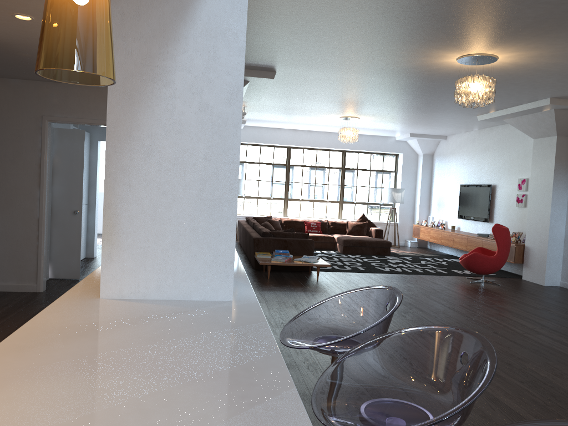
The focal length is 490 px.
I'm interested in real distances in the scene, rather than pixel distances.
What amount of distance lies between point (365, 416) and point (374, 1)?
3.60m

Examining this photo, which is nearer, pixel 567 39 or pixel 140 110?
pixel 140 110

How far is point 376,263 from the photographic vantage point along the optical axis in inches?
391

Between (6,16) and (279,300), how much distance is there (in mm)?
4138

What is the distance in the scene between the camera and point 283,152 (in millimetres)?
13470

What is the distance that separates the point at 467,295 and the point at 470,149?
5419mm

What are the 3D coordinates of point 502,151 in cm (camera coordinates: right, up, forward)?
(456, 128, 1026)

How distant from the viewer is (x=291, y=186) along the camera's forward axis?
13526 mm

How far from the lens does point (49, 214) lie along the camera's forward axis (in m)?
6.54

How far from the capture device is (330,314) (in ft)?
7.29

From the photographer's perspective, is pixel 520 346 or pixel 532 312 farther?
pixel 532 312

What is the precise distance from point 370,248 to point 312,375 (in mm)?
7619

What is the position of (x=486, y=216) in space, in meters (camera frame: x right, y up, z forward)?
(4.37, -0.08, 10.60)

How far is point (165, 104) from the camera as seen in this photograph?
2.22 meters

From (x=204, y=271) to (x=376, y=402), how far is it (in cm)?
109

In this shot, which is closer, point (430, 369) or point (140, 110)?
point (430, 369)

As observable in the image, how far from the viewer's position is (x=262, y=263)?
7.43 metres

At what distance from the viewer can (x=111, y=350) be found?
5.14 ft

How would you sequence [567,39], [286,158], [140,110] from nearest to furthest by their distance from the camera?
[140,110] → [567,39] → [286,158]

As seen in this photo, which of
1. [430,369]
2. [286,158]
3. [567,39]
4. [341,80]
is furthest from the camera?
[286,158]

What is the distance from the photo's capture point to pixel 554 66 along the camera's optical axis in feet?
18.7

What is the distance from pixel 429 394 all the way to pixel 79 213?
6.13m

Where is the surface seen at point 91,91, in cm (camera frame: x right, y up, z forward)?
(-229, 145, 587)
